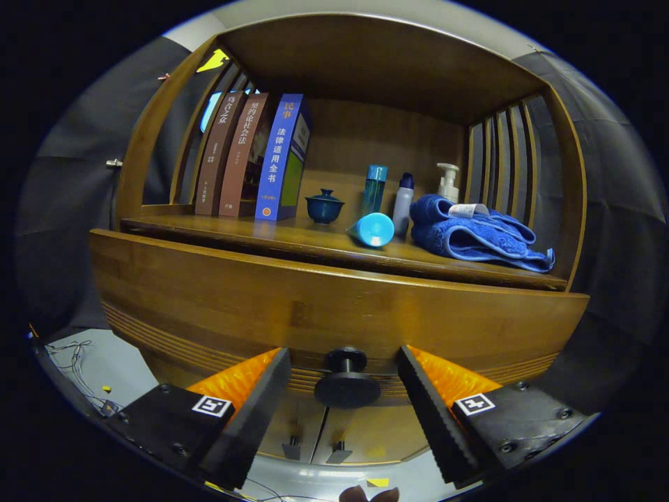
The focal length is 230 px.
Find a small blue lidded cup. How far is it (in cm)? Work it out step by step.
Location: (324, 207)
Endpoints: (308, 215), (339, 199)
Size in the image = sqrt((339 - 308)^2 + (215 - 199)^2) = 35 px
True size: about 6.3 cm
Depth = focal length * true size / size in the image = 230 * 6.3 / 35 = 41.4 cm
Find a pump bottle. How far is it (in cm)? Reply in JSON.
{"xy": [448, 183], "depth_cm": 40.0}
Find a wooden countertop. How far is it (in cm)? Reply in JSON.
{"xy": [285, 240], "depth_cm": 16.5}
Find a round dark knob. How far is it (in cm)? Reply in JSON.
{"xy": [346, 381], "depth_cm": 11.2}
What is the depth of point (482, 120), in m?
0.370
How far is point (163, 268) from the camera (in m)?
0.125
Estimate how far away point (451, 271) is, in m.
0.165
